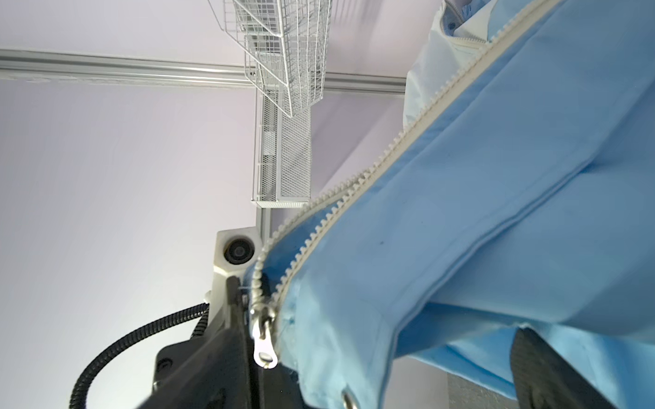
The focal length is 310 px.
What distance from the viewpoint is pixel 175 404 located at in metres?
0.08

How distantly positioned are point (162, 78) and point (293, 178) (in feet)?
1.28

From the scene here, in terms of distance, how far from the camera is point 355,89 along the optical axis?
28.73 inches

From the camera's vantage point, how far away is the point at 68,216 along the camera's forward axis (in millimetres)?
711

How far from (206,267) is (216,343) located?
2.147 ft

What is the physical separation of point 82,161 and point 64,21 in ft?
0.83

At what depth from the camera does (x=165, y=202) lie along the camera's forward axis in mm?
717

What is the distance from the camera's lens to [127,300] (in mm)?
704

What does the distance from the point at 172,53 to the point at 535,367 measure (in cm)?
77.2

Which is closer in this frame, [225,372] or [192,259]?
[225,372]

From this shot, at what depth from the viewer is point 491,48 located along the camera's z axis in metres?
0.10

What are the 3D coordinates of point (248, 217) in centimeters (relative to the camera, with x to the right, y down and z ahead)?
(-16.3, 2.1, 71.9)

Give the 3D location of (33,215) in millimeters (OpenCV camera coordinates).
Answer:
(-558, 12, 709)

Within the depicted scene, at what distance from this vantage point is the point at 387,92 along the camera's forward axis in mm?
736

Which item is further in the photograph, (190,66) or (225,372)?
(190,66)

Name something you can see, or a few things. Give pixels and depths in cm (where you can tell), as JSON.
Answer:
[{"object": "slider", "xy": [263, 322]}, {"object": "zipper", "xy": [432, 105], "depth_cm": 11.0}]

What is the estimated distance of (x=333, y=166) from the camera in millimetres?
735

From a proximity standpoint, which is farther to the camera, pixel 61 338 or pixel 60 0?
pixel 61 338
